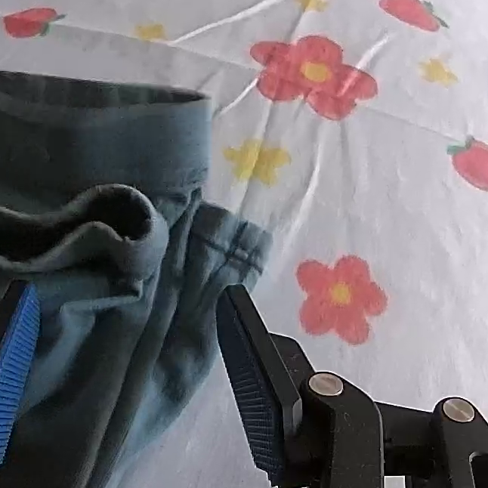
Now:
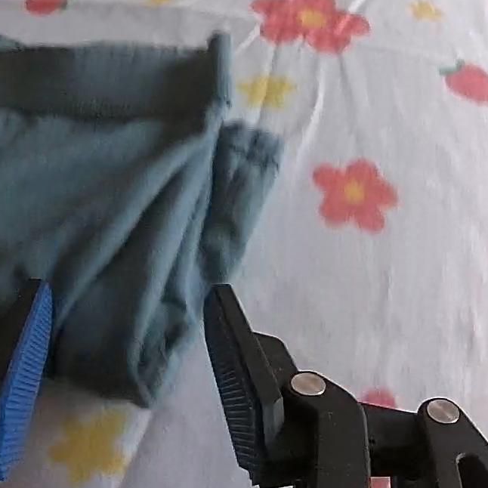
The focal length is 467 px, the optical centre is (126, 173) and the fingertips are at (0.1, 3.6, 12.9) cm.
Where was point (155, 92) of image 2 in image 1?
[133, 152]
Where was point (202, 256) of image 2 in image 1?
[162, 372]
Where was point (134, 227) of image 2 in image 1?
[95, 321]
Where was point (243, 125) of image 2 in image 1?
[227, 214]
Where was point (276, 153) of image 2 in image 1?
[260, 255]
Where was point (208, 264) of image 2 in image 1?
[168, 382]
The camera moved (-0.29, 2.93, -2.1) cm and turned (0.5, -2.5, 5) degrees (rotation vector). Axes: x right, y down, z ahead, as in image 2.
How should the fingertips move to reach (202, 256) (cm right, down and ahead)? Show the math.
In image 1: (162, 372)
Lens distortion: too large to triangulate
Depth ≈ 14.5 cm
Right of the camera = (x − centre x) × depth / focal length = (202 − 126) × 14.5 / 467 = 2.4 cm
Down from the camera = (y − centre y) × depth / focal length = (256 − 173) × 14.5 / 467 = 2.6 cm
Offset = (right, down, depth) − fingertips = (2.4, 2.6, 14.5) − (0.1, 3.6, 12.9) = (2.3, -1.0, 1.6) cm
Would closing now pinch that exact spot? no
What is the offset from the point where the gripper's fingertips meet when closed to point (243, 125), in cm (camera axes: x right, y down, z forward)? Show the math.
In image 1: (227, 214)
Lens distortion: small
Corrected for the turn = (227, 214) rotated by (-0.5, 2.5, -5) degrees = (252, 209)
Parallax in y = 209 − 125 = 84 px
Pixels from centre = 209 − 173 = 36 px
Depth = (focal length × move down − pixels from centre × move ahead) / parallax = (467 × 2.93 − 36 × (-2.1)) / 84 = (1368.31 − (-75.6)) / 84 = 1443.91 / 84 = 17.2 cm
Right of the camera = (x − centre x) × depth / focal length = (243 − 126) × 17.2 / 467 = 4.3 cm
Down from the camera = (y − centre y) × depth / focal length = (125 − 173) × 17.2 / 467 = -1.8 cm
Offset = (right, down, depth) − fingertips = (4.3, -1.8, 17.2) − (0.1, 3.6, 12.9) = (4.2, -5.4, 4.3) cm
Would closing now pinch that exact spot? no
